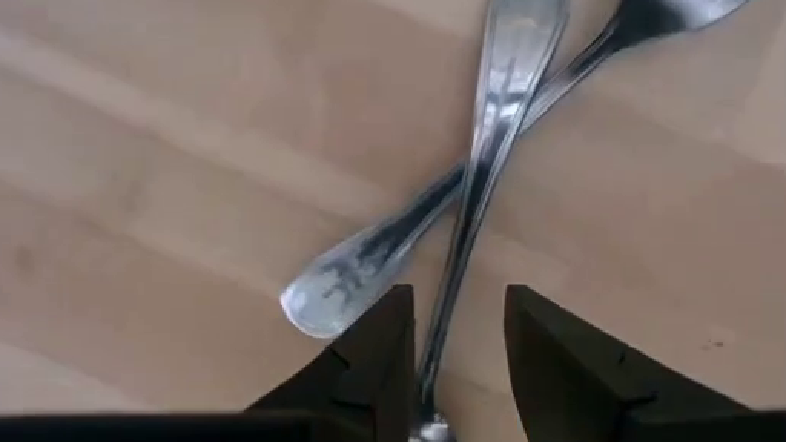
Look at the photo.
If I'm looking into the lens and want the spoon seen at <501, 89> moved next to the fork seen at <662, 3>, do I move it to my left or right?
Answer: Left.
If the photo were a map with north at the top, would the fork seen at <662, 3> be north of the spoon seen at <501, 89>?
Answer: Yes.
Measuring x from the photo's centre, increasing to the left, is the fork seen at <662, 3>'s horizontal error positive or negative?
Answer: Negative.
